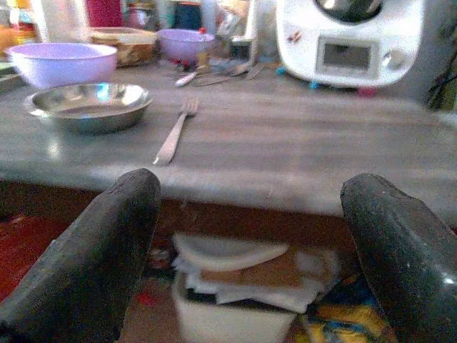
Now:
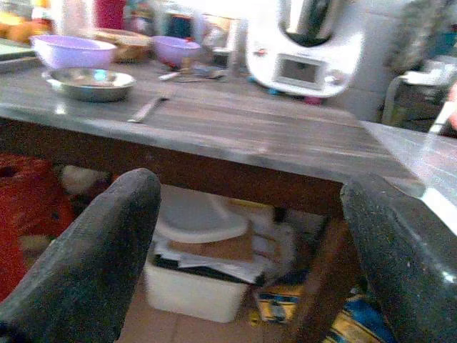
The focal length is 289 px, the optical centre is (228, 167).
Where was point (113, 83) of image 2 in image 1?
[122, 100]
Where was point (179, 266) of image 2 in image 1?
[217, 301]
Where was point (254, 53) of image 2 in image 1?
[286, 40]
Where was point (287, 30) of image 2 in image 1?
[324, 6]
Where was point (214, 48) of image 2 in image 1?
[231, 38]
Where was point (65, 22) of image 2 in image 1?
[50, 24]
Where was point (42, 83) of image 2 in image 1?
[27, 114]
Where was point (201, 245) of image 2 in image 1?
[237, 272]
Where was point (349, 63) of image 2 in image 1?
[409, 39]
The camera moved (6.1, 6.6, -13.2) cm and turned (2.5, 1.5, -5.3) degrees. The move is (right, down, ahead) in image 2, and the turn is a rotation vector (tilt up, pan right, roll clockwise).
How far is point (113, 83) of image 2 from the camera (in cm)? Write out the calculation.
Same point in image 1: (122, 100)
Lens distortion: small
Without the rotation = (122, 100) rotated by (-2.5, -1.5, 5.3) degrees = (121, 103)
Parallax in y = 103 − 83 = 20 px
Pixels from centre = 103 − 167 = -64 px
Depth = (focal length × move down − pixels from centre × move ahead) / parallax = (289 × 6.6 − (-64) × (-13.2)) / 20 = (1907.4 − 844.8) / 20 = 1062.6 / 20 = 53.1 cm
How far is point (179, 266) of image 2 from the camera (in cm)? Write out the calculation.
Same point in image 1: (217, 301)
Lens distortion: small
Without the rotation = (217, 301) rotated by (-2.5, -1.5, 5.3) degrees = (196, 315)
Parallax in y = 315 − 266 = 49 px
Pixels from centre = 315 − 167 = 148 px
Depth = (focal length × move down − pixels from centre × move ahead) / parallax = (289 × 6.6 − 148 × (-13.2)) / 49 = (1907.4 − (-1953.6)) / 49 = 3861 / 49 = 78.8 cm
